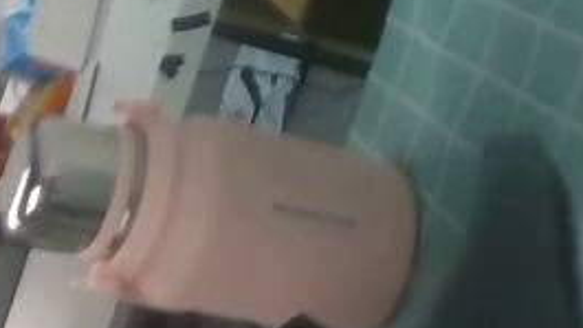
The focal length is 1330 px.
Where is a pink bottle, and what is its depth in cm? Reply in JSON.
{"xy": [243, 241], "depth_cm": 73.6}
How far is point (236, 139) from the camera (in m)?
0.770
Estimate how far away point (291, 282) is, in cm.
75.1
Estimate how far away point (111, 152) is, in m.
0.737
